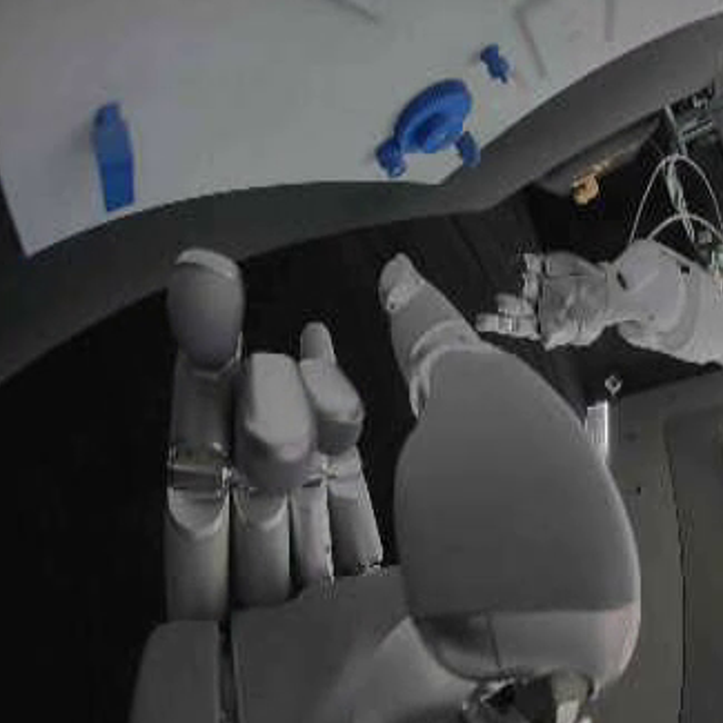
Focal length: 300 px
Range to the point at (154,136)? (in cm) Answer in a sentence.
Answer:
It's roughly 9.8 centimeters from the lens.
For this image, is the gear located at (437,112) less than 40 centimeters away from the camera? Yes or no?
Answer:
Yes
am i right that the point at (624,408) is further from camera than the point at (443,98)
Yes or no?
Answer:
Yes
